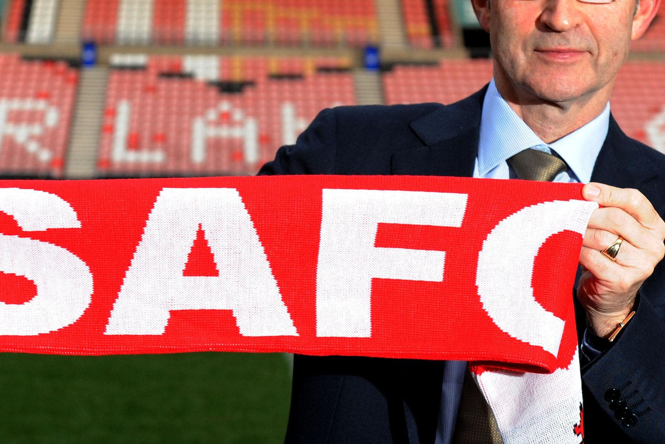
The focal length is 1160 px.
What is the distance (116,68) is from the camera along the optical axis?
24.6 m

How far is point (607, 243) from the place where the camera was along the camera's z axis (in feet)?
4.53

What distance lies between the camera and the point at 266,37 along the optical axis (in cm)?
2525

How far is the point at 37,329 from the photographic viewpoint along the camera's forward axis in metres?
1.65

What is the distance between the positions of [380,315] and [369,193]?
0.17 meters

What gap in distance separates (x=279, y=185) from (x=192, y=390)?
15.9 ft

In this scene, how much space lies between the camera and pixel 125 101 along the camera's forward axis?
77.3 ft

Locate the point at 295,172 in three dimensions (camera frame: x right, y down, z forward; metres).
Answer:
(-0.05, -0.07, 1.73)

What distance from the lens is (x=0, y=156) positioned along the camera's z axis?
2170 cm

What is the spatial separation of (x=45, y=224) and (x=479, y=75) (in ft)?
78.1

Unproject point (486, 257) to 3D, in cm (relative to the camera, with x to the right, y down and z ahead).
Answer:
(21, 5, 154)

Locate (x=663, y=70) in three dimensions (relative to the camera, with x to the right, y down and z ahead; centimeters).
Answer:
(706, -322, 2470)

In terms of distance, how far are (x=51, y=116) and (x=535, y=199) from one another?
22156mm

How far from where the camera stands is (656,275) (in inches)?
59.0

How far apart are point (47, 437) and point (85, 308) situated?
3.92 m

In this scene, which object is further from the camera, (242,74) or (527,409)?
(242,74)

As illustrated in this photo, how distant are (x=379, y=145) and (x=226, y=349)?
0.37 metres

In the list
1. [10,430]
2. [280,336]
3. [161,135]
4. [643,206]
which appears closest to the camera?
[643,206]

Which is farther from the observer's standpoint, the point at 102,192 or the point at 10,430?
the point at 10,430

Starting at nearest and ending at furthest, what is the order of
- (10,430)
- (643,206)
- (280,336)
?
1. (643,206)
2. (280,336)
3. (10,430)

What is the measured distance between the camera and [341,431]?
155 centimetres

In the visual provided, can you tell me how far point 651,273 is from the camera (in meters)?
1.40
